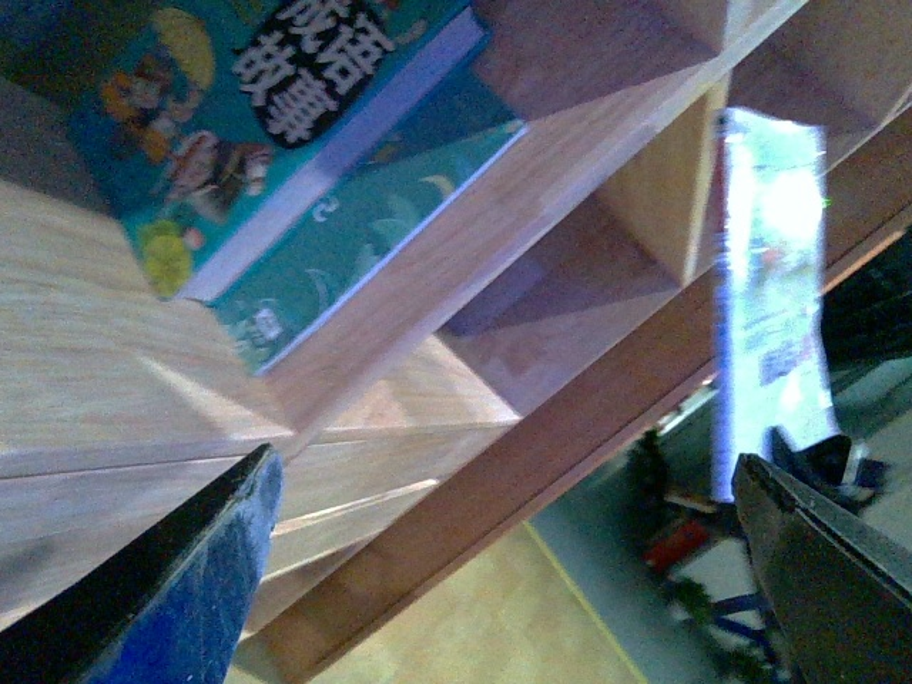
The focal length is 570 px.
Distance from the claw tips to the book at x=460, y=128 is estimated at 11 inches.
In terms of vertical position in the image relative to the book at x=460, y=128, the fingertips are further down.
